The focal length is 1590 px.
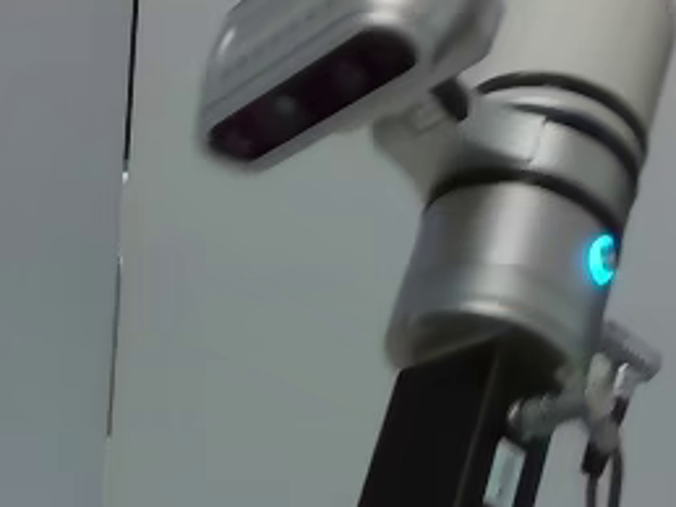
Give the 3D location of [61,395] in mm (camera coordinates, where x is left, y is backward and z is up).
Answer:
(159, -902, -81)

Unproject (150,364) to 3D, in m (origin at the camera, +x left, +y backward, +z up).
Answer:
(0.115, -0.970, -0.068)

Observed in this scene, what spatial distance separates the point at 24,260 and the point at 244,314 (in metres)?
0.157

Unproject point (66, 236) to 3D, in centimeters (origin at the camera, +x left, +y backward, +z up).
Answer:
(15.6, -91.1, 1.1)

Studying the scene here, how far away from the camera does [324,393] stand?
943 millimetres

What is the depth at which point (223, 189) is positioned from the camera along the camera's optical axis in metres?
0.976

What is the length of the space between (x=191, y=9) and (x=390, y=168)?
0.540 feet

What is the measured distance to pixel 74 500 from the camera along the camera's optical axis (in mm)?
917

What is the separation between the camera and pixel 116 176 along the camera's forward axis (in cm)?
97.8

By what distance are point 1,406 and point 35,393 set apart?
0.040m

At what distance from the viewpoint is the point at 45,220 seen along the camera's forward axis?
2.901 feet

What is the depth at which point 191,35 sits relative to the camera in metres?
0.995

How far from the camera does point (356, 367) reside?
0.941 metres

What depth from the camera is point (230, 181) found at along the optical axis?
3.198 ft

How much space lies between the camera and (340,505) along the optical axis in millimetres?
931
